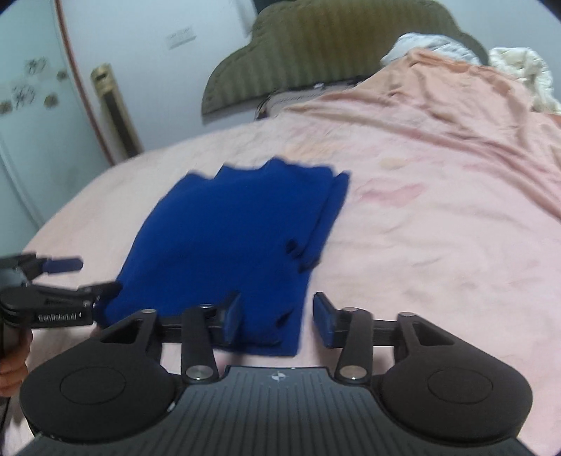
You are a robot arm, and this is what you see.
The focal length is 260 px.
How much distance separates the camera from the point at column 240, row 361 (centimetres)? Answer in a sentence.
Relative to the camera, the point at column 240, row 361 sits at a depth of 15.4 centimetres.
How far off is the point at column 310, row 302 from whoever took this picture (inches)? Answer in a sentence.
The range from the camera to the point at column 310, row 302 is 7.5 inches.
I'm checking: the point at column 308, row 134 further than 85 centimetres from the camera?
no
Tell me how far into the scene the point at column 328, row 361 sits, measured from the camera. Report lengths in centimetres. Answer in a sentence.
The range from the camera to the point at column 328, row 361 is 14.9 centimetres.
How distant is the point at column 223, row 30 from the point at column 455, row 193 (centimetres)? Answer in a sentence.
The real-world distance between the point at column 455, row 193 and the point at column 223, row 30 is approximately 153.2 centimetres.
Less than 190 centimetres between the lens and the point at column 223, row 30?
yes
